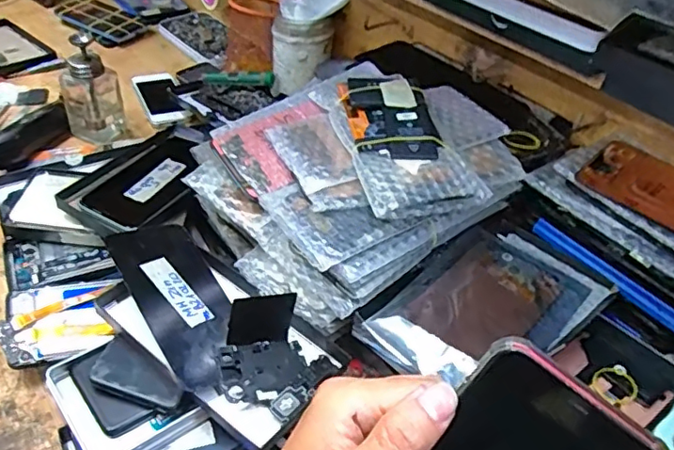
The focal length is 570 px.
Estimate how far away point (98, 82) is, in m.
0.663
